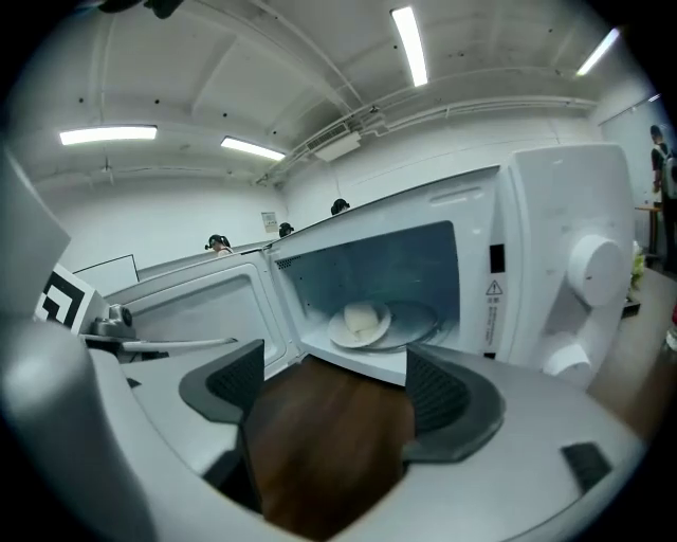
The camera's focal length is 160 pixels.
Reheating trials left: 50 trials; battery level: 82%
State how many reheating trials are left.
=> There are 50 trials left.
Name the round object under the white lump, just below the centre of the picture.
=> A white plate
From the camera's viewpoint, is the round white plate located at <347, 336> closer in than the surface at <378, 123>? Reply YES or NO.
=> YES.
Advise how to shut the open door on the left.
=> Push it gently until closed
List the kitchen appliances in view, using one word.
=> Microwave
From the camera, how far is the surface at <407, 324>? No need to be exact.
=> It's roughly 0.3 m from the lens.
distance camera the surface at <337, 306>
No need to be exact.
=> Roughly 0.4 m from the viewpoint.
